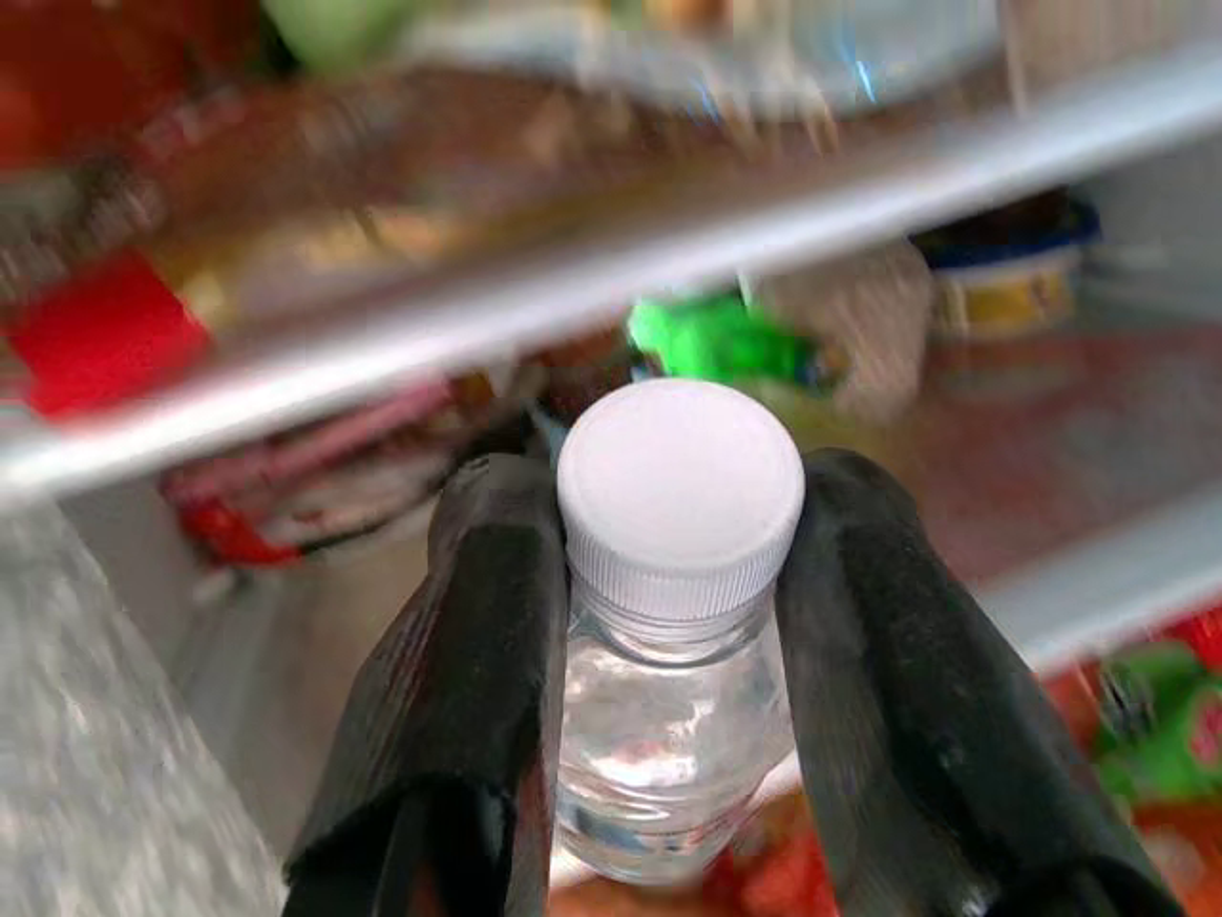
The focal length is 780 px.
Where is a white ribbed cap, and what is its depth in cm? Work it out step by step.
Location: (680, 472)
Opposite edges: (680, 381), (680, 631)
Span in pixels = 631 - 381 = 250 px
Real span ≈ 3.0 cm
Distance from the camera = focal length * real span / span in pixels = 780 * 3.0 / 250 = 9.4 cm
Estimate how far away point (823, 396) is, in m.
0.419
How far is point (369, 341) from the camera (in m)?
0.142
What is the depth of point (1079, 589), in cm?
25.9
